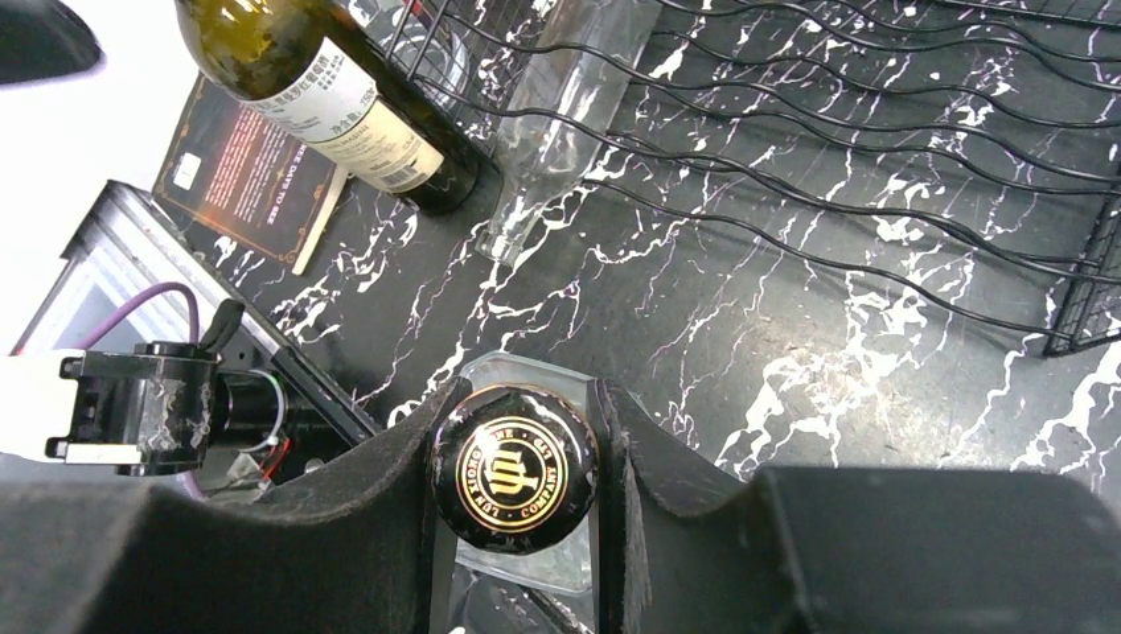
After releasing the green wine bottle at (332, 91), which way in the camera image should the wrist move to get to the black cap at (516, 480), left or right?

right

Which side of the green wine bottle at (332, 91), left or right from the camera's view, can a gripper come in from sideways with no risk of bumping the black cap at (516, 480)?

left

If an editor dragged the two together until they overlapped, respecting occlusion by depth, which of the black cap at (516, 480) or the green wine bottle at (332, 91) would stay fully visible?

the black cap

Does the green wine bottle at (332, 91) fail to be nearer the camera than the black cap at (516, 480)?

yes

